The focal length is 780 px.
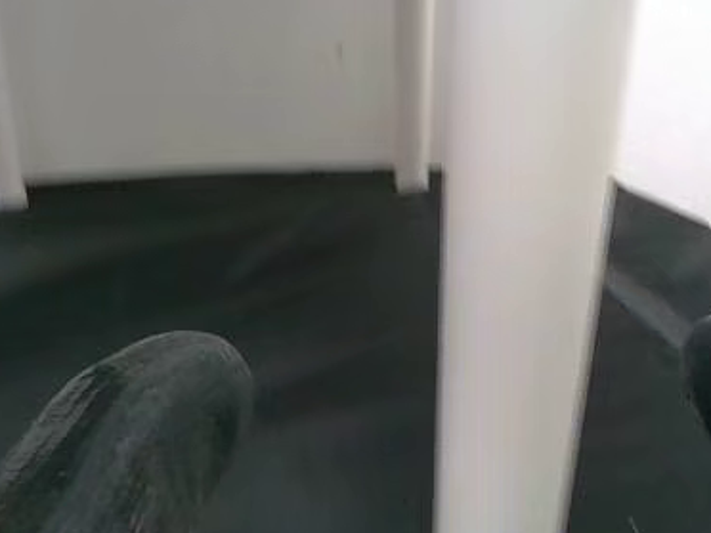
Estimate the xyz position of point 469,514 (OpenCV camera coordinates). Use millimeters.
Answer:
(24, 53, 163)

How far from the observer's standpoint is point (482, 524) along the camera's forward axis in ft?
0.530

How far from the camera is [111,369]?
8.3cm

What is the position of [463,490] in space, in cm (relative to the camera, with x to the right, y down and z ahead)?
(2.3, 4.7, 16.3)

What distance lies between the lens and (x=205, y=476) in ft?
0.282

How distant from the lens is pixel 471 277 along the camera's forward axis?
14.8cm

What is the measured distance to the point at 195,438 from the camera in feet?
0.268

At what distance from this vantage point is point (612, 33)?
5.18 inches

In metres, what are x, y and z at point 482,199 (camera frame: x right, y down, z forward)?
(0.023, -0.012, 0.141)

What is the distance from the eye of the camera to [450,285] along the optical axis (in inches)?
6.11

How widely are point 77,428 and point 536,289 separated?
93 mm

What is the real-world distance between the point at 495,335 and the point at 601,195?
3.3 cm

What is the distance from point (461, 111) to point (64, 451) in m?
0.095

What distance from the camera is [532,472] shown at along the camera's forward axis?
6.19 inches

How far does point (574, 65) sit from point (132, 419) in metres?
0.094

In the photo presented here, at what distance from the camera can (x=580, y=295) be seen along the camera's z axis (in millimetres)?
148
